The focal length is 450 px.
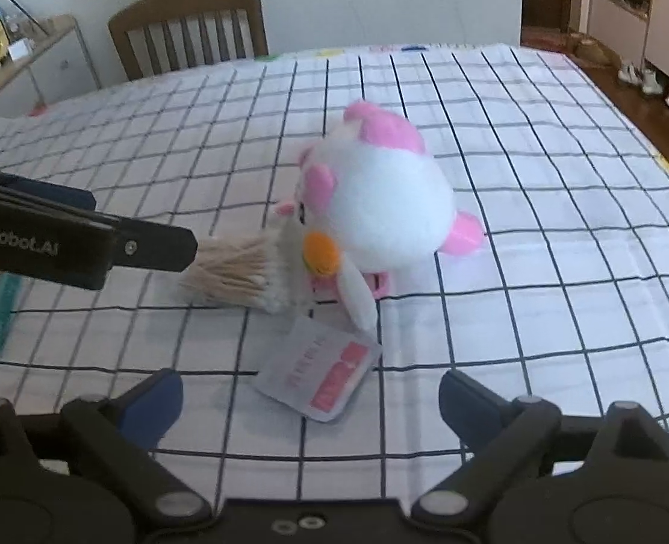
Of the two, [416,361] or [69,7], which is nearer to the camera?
[416,361]

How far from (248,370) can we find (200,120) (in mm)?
307

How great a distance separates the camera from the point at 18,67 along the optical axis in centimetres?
77.1

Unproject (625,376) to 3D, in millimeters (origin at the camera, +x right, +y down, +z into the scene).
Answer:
(159, 56, 202)

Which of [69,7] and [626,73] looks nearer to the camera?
[69,7]

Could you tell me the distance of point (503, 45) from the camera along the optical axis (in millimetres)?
498

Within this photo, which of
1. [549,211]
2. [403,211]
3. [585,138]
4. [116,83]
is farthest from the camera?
[116,83]

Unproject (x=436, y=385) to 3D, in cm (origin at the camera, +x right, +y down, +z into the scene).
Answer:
(5.2, 5.7, 21.7)

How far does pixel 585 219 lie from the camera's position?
284 millimetres

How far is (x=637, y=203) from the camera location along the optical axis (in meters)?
0.29

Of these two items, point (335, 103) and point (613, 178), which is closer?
point (613, 178)

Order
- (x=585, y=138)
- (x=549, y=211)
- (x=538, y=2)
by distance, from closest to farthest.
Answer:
(x=549, y=211)
(x=585, y=138)
(x=538, y=2)

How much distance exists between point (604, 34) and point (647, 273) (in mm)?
2857

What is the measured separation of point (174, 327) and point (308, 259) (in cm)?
9.6

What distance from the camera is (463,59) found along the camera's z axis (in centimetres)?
47.8

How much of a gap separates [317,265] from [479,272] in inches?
4.05

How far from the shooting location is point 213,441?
8.17 inches

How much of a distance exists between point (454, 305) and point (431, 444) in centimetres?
8.4

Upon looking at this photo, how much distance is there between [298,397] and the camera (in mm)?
213

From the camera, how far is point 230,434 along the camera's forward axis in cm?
21.0

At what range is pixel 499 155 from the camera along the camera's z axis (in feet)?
1.13

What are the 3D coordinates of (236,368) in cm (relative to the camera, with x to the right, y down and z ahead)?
(-5.3, 5.2, 23.6)

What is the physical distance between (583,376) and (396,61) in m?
0.42
